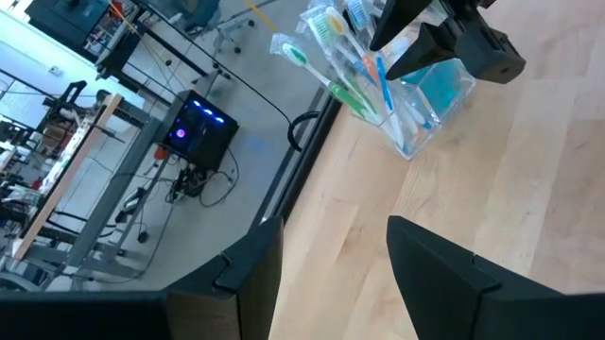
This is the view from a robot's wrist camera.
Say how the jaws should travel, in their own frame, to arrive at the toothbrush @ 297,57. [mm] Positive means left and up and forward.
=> (+19, +60, +246)
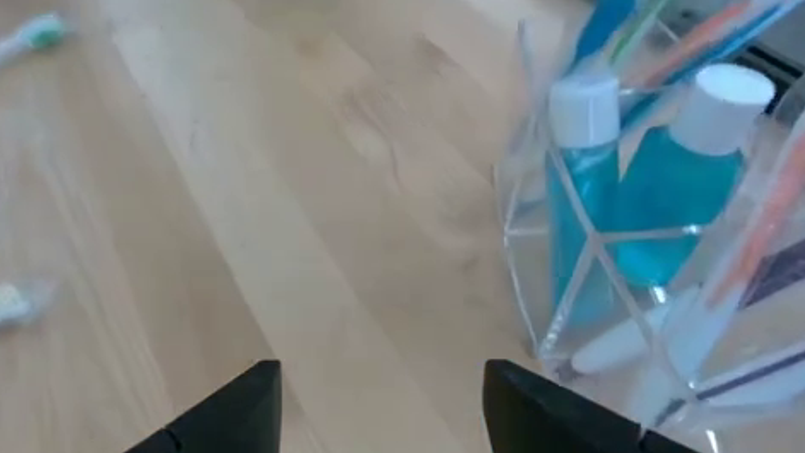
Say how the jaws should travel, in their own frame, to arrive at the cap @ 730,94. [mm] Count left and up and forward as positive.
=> (-106, +52, +72)
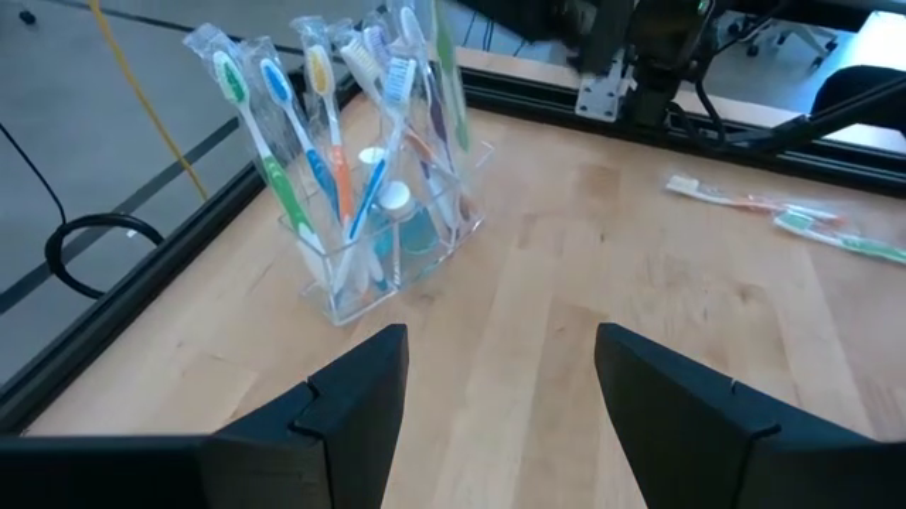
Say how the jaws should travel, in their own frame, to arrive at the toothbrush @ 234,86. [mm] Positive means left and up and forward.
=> (+147, +59, +200)
